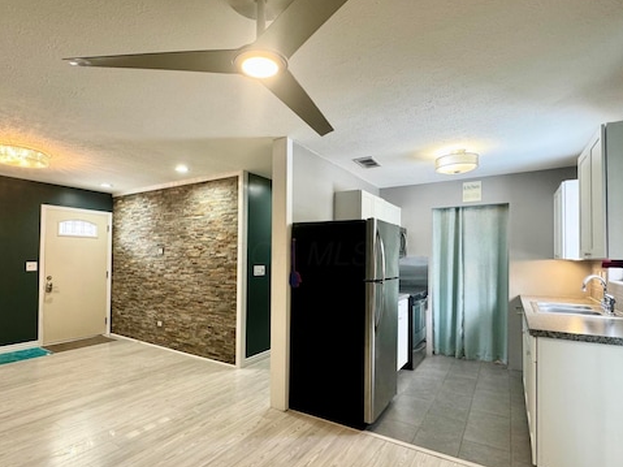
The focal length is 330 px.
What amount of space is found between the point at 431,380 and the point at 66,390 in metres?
3.90

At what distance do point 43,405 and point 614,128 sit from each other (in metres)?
4.77

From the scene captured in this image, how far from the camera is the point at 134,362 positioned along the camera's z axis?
13.5 ft

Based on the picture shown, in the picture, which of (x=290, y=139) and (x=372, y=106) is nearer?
(x=372, y=106)

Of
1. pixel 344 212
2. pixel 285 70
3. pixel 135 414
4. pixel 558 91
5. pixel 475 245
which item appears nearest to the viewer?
pixel 285 70

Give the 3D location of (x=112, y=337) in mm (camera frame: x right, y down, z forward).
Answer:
(-3403, 1779, 5310)

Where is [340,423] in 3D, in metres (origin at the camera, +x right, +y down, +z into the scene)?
(0.23, 1.60, 2.72)

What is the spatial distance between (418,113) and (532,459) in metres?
2.53

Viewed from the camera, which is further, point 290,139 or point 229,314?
point 229,314

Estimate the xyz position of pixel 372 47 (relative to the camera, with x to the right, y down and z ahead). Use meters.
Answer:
(0.30, -0.94, 1.78)

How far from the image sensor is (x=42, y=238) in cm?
472

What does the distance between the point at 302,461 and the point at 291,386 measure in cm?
80

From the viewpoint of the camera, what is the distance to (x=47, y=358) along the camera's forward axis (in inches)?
161

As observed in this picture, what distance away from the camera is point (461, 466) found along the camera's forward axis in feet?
7.23

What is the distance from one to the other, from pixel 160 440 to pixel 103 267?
4.11 m

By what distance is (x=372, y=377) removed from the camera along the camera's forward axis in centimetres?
264

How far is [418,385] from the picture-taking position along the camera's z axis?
3600 millimetres

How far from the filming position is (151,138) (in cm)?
304

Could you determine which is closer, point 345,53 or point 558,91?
point 345,53

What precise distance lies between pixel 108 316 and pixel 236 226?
3.20 meters

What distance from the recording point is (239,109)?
8.18 feet

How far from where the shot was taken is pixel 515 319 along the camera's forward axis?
4240 millimetres

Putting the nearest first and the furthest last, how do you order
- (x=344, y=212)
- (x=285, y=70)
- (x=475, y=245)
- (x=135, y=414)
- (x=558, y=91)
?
(x=285, y=70) → (x=558, y=91) → (x=135, y=414) → (x=344, y=212) → (x=475, y=245)
